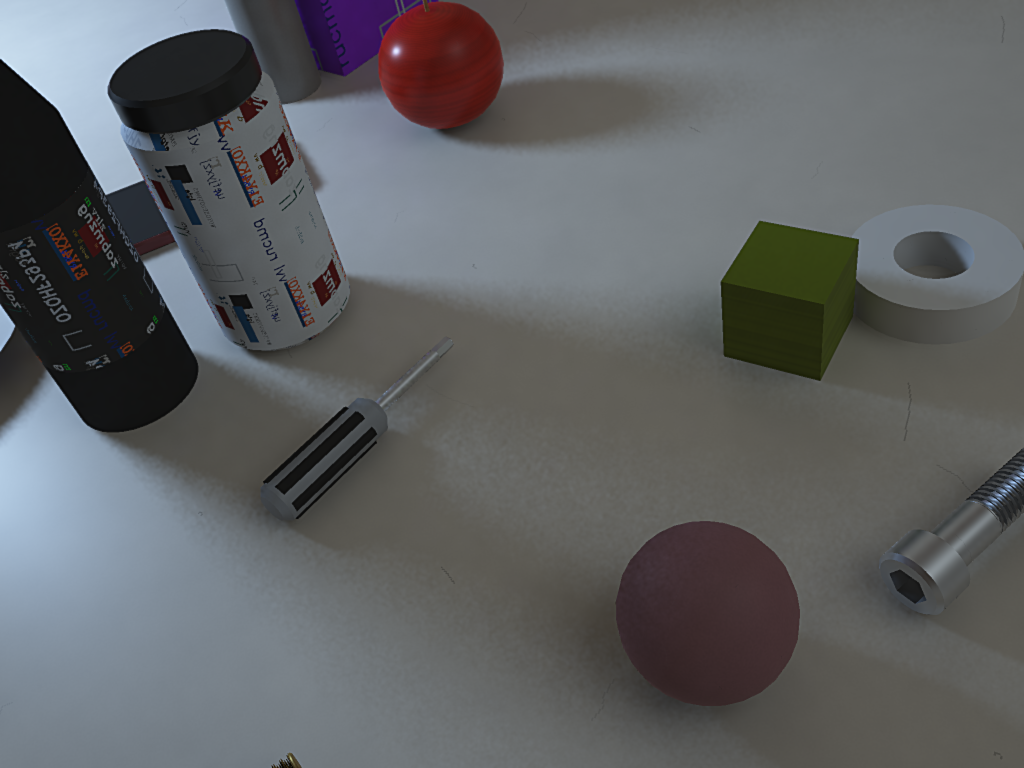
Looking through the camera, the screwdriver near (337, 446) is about 41.3 cm away.
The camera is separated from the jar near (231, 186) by 41.9 cm.
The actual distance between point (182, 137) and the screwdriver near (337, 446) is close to 13.9 cm.
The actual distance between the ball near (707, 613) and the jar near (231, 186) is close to 26.3 cm.
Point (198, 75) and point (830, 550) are 30.4 cm apart.
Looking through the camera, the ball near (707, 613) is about 28.9 cm away.
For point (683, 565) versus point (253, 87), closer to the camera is point (683, 565).
